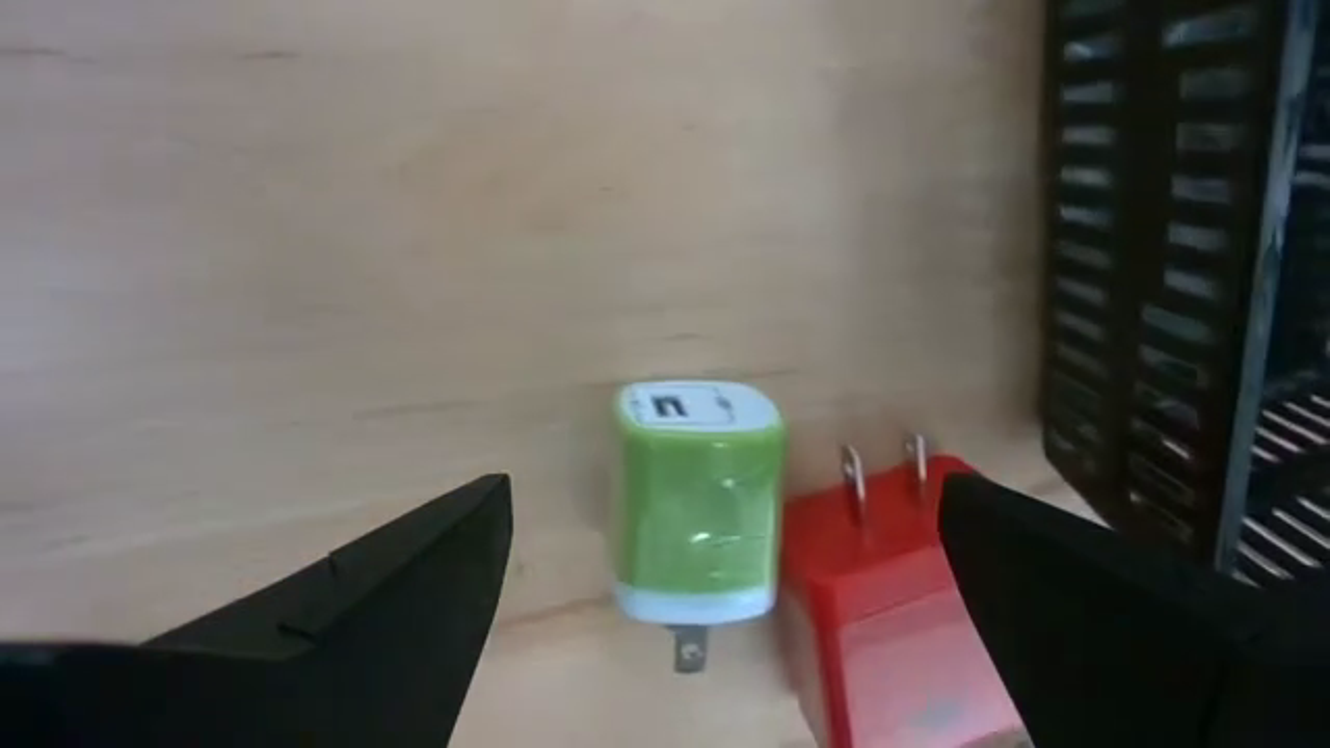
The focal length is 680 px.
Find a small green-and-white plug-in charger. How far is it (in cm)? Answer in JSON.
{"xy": [699, 497], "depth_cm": 10.5}
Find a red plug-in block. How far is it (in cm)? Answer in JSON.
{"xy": [896, 603], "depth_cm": 12.3}
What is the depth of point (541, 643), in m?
0.141
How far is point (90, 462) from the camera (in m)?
0.110
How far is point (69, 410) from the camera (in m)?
0.107
